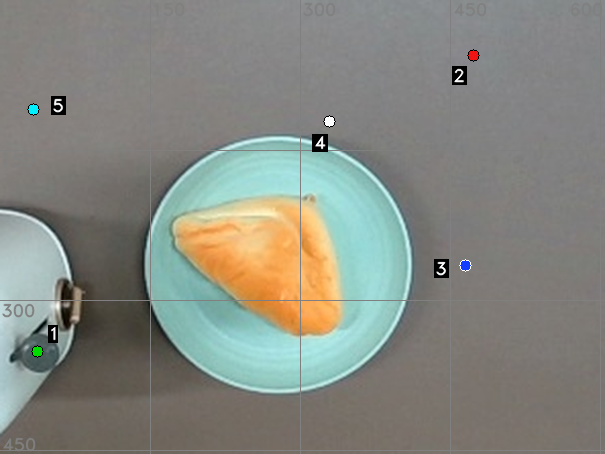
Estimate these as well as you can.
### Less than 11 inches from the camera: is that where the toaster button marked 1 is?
no

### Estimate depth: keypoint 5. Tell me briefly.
Around 22.9 inches.

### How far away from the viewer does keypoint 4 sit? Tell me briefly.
Depth: 23.1 inches.

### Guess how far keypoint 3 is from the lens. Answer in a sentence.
I'd estimate 24.2 inches.

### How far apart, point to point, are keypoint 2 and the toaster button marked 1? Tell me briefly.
Approximately 14.4 inches.

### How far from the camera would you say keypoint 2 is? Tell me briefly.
About 22.8 inches from the camera.

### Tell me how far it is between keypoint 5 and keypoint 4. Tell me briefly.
Straight line: 8.7 inches.

